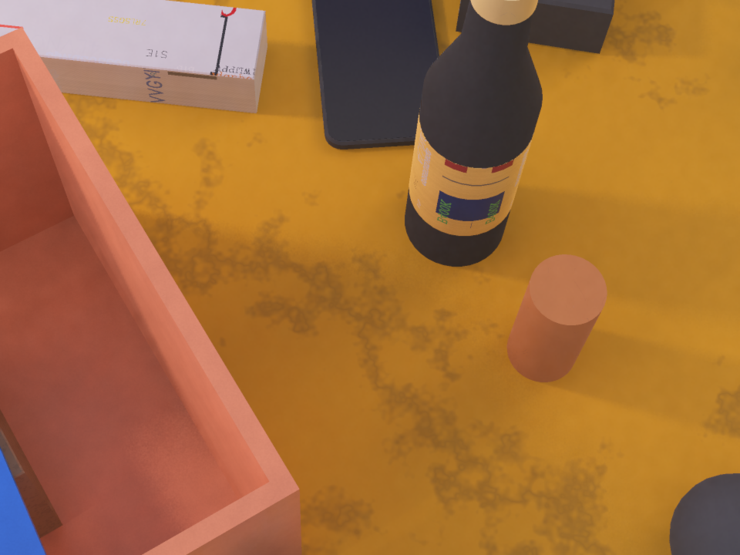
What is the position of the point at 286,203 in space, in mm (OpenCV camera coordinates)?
(-50, -44, 752)

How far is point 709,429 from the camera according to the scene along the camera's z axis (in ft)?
2.304

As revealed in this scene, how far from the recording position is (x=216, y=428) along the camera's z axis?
594 millimetres

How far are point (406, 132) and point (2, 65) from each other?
26.1cm

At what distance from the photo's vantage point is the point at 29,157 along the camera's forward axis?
66.7cm

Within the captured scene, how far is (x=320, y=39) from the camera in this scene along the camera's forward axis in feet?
2.603

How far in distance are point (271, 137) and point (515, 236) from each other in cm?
16.0

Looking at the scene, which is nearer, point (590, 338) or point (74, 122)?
point (74, 122)

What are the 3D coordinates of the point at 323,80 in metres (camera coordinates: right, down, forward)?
(-0.029, -0.122, 0.780)

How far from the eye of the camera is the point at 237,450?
1.833ft

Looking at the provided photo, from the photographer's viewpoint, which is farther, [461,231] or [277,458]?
[461,231]

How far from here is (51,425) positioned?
0.685m

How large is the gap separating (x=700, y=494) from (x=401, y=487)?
156 millimetres

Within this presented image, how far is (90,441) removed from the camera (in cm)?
68.2

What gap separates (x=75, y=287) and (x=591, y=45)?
0.354 meters

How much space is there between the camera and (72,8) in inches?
29.89

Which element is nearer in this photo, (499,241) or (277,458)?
(277,458)
